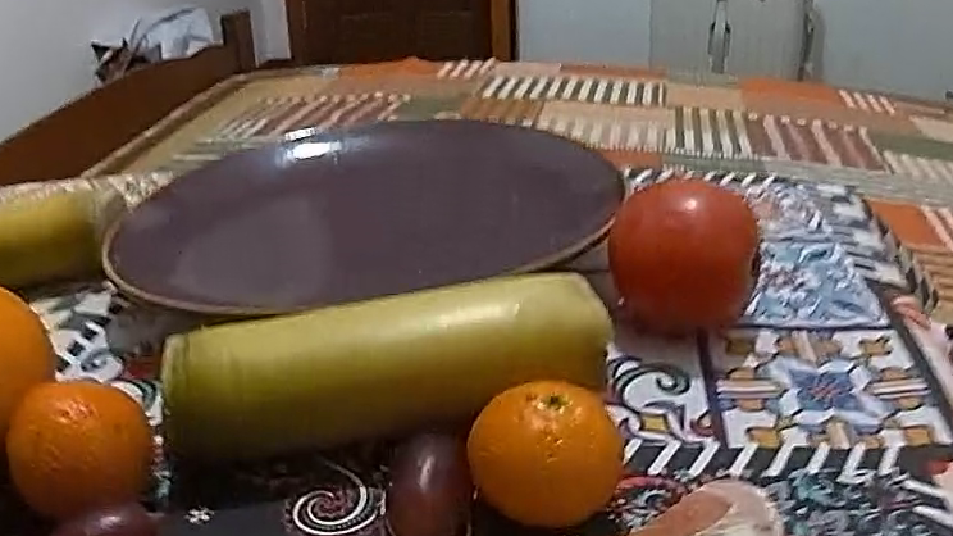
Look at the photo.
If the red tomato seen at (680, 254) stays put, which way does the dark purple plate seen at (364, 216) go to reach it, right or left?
right
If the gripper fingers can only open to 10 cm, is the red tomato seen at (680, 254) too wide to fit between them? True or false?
False
